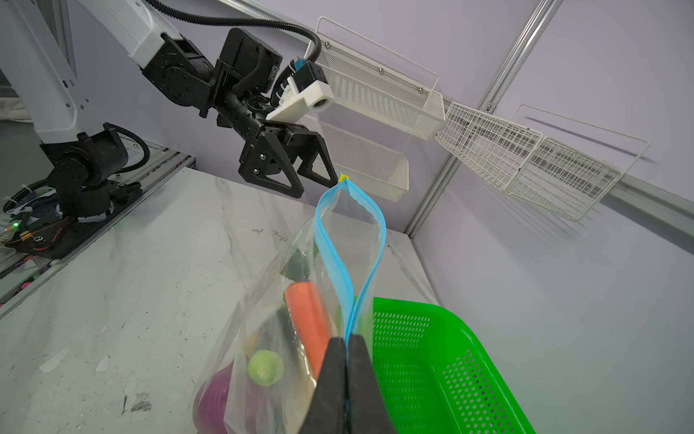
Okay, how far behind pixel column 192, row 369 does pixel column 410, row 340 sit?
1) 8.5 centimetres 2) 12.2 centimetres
2)
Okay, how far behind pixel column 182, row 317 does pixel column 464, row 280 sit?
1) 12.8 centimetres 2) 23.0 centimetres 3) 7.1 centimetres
2)
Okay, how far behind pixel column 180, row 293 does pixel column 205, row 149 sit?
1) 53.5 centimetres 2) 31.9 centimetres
2)
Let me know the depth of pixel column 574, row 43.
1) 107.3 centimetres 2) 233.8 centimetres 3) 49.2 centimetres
3)
